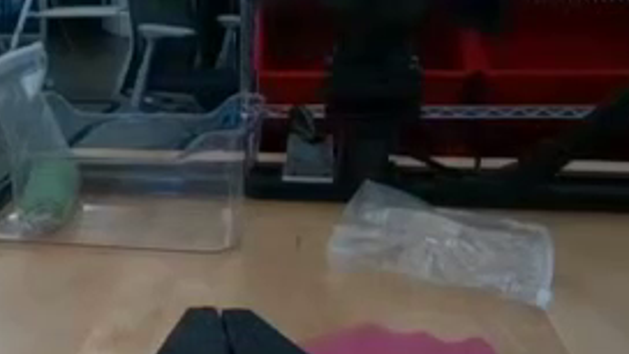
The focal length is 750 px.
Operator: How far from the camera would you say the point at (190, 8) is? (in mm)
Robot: 3134 mm
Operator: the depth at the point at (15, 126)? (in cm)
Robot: 62.4 cm
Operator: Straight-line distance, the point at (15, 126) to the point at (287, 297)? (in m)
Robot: 0.285 m
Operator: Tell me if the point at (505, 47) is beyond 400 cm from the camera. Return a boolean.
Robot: False
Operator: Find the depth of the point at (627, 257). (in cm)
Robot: 65.5 cm
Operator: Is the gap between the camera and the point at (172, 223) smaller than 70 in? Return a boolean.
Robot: True
